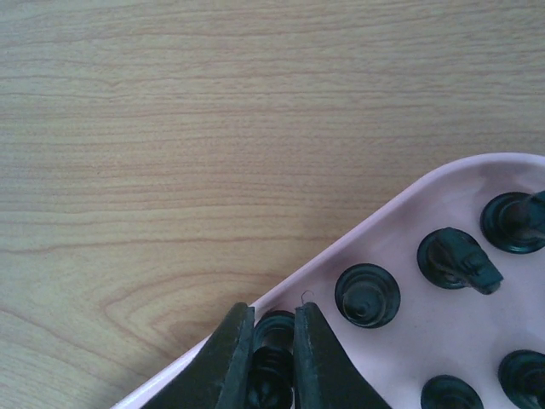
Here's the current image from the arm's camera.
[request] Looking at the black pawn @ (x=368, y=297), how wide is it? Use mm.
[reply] I'd say 19mm.
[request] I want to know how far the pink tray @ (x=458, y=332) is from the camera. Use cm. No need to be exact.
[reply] Looks like 10cm.
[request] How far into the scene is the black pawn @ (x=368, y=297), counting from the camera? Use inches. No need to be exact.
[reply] The camera is 3in from the black pawn @ (x=368, y=297).
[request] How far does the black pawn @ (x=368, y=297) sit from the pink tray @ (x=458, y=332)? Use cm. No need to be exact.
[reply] Close to 4cm.
